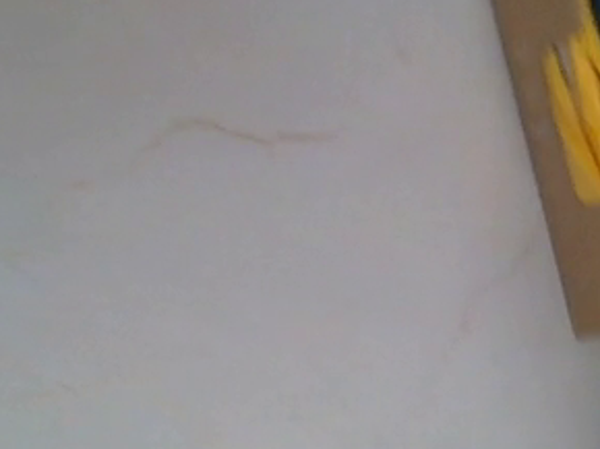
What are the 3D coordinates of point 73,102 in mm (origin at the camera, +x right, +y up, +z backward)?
(-85, 46, -311)

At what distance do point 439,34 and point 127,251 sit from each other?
201 mm

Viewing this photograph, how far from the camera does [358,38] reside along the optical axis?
0.385m

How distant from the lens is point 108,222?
0.307m

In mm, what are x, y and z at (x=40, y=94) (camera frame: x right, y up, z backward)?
(-96, 48, -306)

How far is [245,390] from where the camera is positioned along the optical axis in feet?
1.037

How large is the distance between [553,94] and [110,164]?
0.719ft

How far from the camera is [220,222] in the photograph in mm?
328

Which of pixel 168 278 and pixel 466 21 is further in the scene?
pixel 466 21

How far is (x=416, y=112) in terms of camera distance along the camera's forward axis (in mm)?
391

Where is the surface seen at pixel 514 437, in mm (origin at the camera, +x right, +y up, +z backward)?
(100, -99, -372)

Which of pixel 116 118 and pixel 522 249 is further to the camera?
pixel 522 249

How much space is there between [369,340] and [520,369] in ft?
0.282

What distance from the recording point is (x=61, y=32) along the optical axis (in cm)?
31.5

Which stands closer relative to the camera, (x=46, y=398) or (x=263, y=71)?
(x=46, y=398)

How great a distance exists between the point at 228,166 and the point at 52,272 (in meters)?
0.084

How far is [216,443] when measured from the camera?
1.003ft

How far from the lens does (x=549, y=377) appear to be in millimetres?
392

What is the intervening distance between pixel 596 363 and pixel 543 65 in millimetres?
154

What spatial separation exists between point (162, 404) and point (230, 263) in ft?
0.202

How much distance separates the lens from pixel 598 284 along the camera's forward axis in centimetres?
39.0
